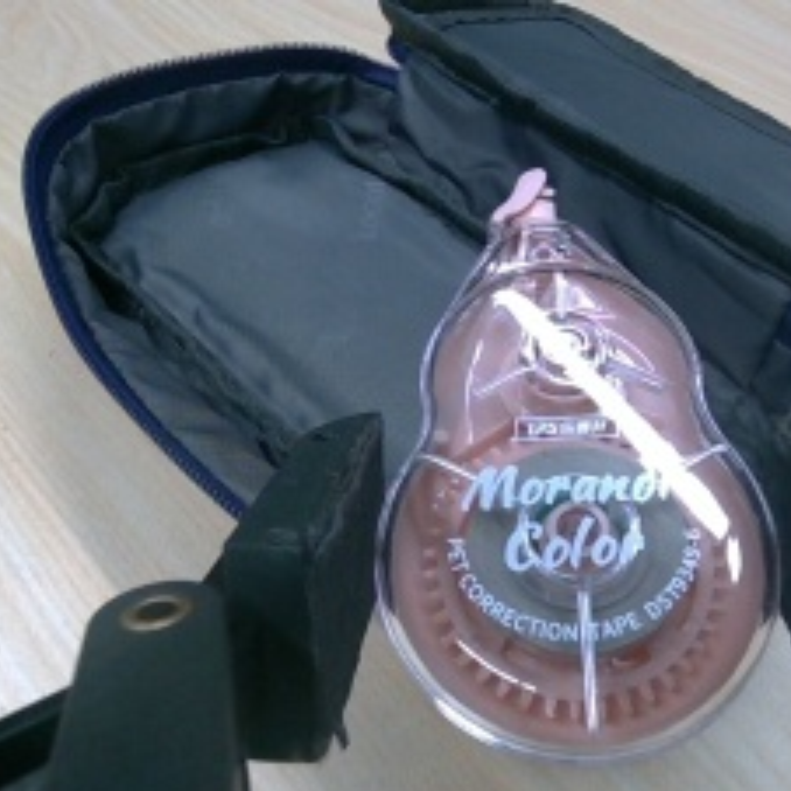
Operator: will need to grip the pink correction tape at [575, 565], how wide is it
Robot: 4.2 centimeters or so.
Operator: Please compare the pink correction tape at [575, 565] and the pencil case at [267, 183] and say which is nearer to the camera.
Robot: The pink correction tape sits closer.
